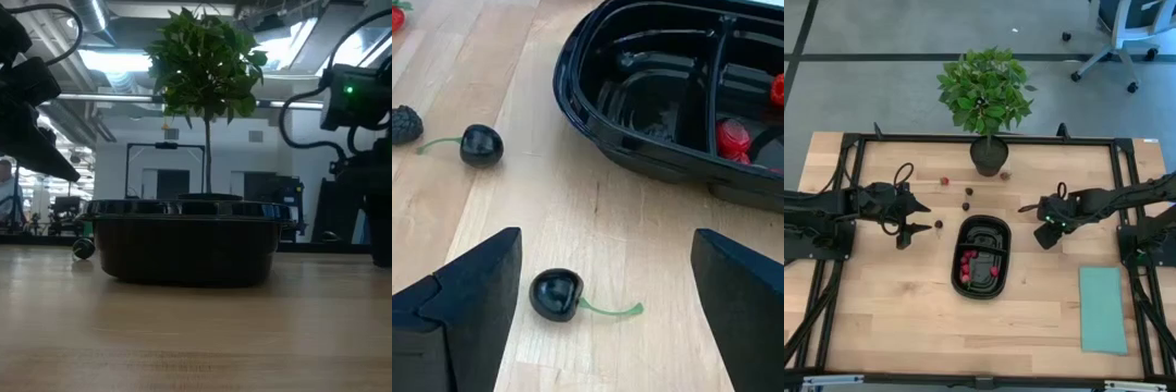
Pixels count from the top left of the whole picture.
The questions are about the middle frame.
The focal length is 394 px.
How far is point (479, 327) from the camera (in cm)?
7.4
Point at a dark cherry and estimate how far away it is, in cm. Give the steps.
Location: (555, 293)
Opposite edges: (548, 318), (561, 268)
Size in pixels = √((561 - 548)² + (318 - 268)²) = 52 px
Physical size ≈ 2.3 cm
Distance from the camera = focal length · physical size / size in pixels = 394 · 2.3 / 52 = 17.4 cm
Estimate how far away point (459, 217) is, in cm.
22.0
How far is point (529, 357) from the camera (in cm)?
18.0
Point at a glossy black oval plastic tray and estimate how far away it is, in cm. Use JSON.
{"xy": [669, 168], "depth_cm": 20.1}
